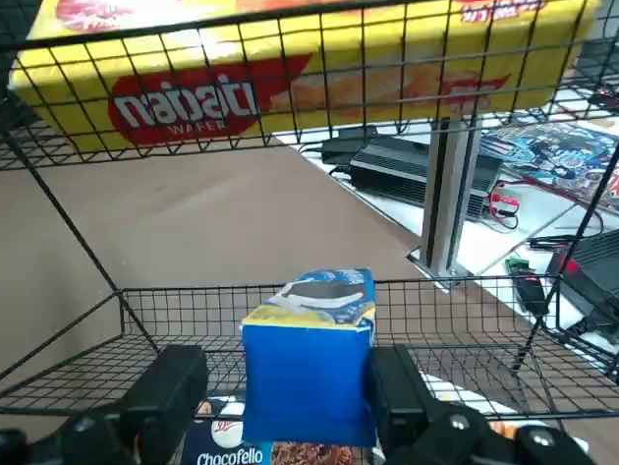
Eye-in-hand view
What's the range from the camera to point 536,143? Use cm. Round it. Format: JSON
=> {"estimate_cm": 74}
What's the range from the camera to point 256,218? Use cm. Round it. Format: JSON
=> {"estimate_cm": 70}
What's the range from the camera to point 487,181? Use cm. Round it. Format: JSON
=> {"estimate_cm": 61}
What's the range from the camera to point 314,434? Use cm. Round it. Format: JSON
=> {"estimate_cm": 15}
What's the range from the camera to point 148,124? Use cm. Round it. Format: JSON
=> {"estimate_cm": 15}
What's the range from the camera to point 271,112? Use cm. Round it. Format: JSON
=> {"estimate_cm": 14}
